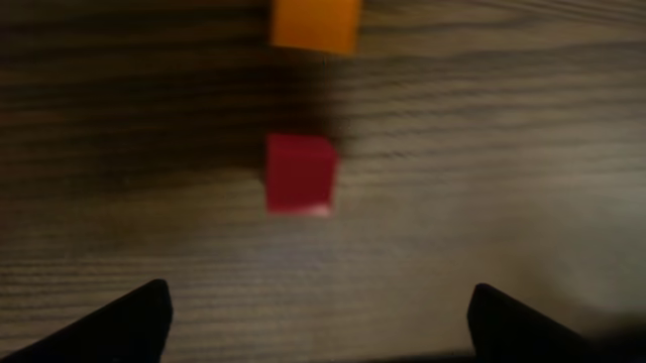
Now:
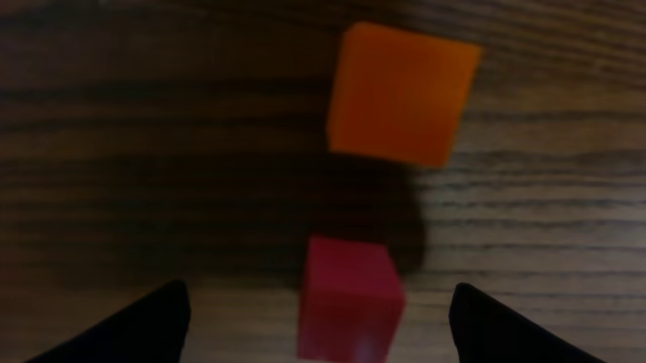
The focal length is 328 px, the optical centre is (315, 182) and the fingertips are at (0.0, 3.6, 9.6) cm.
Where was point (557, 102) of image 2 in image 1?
[431, 16]
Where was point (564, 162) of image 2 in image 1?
[443, 63]
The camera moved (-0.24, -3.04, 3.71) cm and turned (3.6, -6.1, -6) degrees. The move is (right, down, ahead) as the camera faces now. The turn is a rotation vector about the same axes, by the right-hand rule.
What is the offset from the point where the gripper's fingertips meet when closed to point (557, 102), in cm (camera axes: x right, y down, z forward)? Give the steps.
In image 1: (431, 16)
Lens distortion: small
Corrected for the turn = (431, 16) rotated by (-3.6, 6.1, 6) degrees = (484, 49)
Parallax in x = 484 - 557 = -73 px
Pixels from centre = 484 - 315 = 169 px
Depth = (focal length * move right - pixels from centre * move ahead) / parallax = (328 * (-0.24) - 169 * 3.71) / (-73) = (-78.72 - 626.99) / (-73) = -705.71 / (-73) = 9.7 cm
Right of the camera = (x - centre x) * depth / focal length = (557 - 315) * 9.7 / 328 = 7.2 cm
Down from the camera = (y - centre y) * depth / focal length = (102 - 182) * 9.7 / 328 = -2.4 cm
From the fingertips = (right, down, depth) - fingertips = (7.2, -2.4, 9.7) - (0.0, 3.6, 9.6) = (7.2, -6.0, 0.1) cm
Would the fingertips close on that exact spot? no
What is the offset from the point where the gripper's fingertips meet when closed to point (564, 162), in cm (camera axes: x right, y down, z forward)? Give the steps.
In image 1: (443, 63)
Lens distortion: small
Corrected for the turn = (443, 63) rotated by (-3.6, 6.1, 6) degrees = (493, 97)
Parallax in x = 493 - 564 = -71 px
Pixels from centre = 493 - 315 = 178 px
Depth = (focal length * move right - pixels from centre * move ahead) / parallax = (328 * (-0.24) - 178 * 3.71) / (-71) = (-78.72 - 660.38) / (-71) = -739.1 / (-71) = 10.4 cm
Right of the camera = (x - centre x) * depth / focal length = (564 - 315) * 10.4 / 328 = 7.9 cm
Down from the camera = (y - centre y) * depth / focal length = (162 - 182) * 10.4 / 328 = -0.6 cm
From the fingertips = (right, down, depth) - fingertips = (7.9, -0.6, 10.4) - (0.0, 3.6, 9.6) = (7.9, -4.2, 0.8) cm
Would the fingertips close on that exact spot? no
